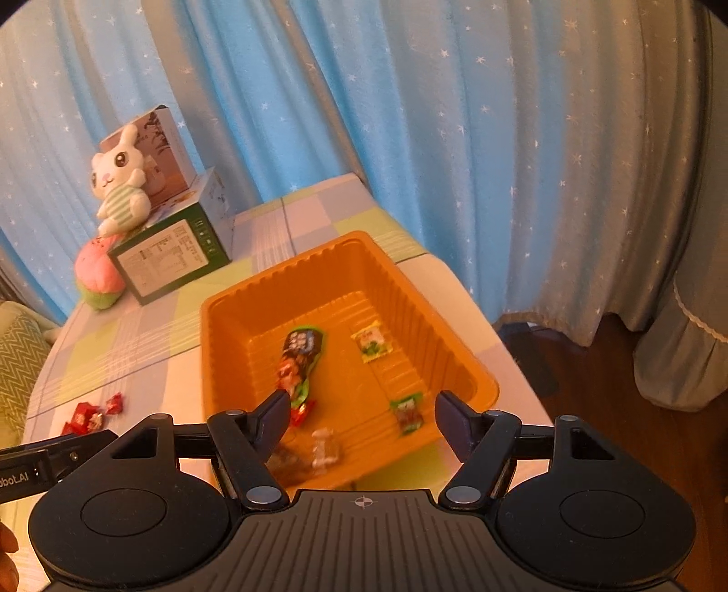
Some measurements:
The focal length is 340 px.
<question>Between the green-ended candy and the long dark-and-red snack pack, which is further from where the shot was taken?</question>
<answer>the long dark-and-red snack pack</answer>
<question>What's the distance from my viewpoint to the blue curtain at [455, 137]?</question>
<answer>~67.0 centimeters</answer>
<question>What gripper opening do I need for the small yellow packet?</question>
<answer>~2.7 centimeters</answer>
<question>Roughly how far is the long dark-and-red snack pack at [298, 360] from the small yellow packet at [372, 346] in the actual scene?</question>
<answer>~7.3 centimeters</answer>
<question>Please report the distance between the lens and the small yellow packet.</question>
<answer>~33.5 centimeters</answer>
